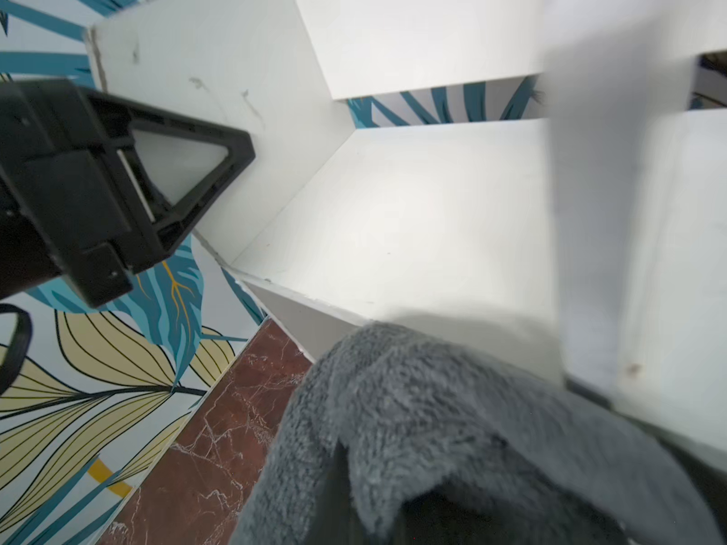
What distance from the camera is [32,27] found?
31.0 cm

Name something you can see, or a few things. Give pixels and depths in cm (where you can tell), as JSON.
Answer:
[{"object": "side panel", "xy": [241, 84], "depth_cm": 17.2}, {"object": "cloth", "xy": [444, 424]}]

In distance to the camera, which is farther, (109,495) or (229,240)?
(109,495)

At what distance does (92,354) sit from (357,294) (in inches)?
17.14

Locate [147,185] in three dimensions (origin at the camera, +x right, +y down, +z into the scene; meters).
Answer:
(-0.095, -0.036, 0.139)

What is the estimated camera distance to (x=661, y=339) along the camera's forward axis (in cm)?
8.2

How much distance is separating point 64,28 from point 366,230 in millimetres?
407

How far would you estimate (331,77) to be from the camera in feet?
0.69

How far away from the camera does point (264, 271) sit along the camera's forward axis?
0.17m

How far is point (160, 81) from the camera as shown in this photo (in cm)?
14.5

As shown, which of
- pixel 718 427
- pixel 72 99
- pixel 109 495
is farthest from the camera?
pixel 109 495

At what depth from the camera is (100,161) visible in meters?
0.11

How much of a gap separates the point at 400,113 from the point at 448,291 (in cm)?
43.5

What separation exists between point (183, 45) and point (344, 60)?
0.09 m

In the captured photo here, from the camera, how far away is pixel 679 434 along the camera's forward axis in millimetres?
70

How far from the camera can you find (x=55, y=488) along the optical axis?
0.40m

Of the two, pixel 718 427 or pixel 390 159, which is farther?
pixel 390 159

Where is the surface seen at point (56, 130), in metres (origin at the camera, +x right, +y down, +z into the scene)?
(-0.095, -0.041, 0.099)
